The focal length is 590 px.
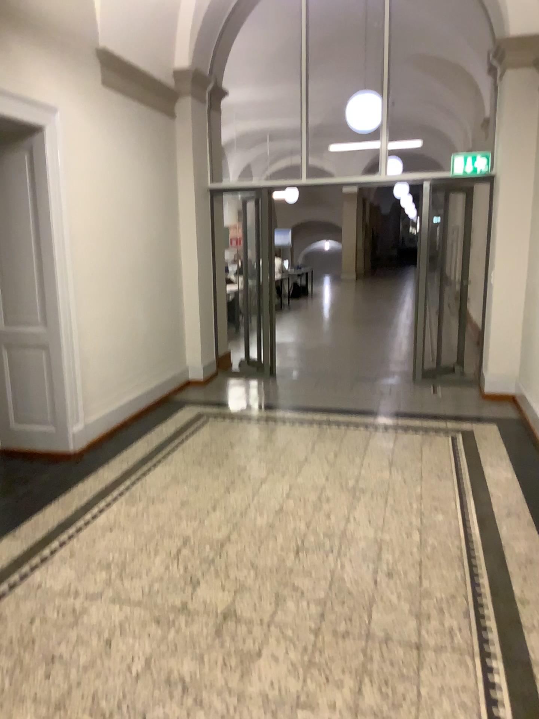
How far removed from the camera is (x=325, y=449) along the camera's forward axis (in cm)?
431

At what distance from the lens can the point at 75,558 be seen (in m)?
2.91

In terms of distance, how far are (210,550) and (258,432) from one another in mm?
1744

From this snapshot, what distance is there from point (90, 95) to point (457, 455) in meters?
3.81

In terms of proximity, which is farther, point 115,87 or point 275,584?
point 115,87

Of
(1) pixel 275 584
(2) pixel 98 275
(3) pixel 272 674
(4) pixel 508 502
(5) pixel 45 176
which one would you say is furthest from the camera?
(2) pixel 98 275

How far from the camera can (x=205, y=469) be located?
3992 mm

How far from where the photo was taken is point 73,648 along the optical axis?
2.28 meters

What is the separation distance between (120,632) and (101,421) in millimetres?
2576

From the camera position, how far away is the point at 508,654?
2232mm

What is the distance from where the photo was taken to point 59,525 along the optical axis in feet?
10.6

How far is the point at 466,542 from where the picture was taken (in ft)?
9.88

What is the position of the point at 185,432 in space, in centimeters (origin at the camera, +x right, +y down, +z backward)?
(-66, 64, -472)

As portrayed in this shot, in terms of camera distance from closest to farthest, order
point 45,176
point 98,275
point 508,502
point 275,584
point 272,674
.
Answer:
point 272,674 < point 275,584 < point 508,502 < point 45,176 < point 98,275

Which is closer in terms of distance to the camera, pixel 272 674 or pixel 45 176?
pixel 272 674

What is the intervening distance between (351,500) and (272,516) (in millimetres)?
503

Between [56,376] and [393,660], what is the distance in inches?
121

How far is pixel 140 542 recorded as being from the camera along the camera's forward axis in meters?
3.06

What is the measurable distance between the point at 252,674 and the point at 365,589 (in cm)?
69

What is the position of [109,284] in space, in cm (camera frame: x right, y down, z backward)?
(-132, -56, -493)

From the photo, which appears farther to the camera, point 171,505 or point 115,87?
point 115,87

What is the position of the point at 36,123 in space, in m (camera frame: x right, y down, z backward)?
(-1.55, -1.52, -3.96)

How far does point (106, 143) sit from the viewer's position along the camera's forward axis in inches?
189
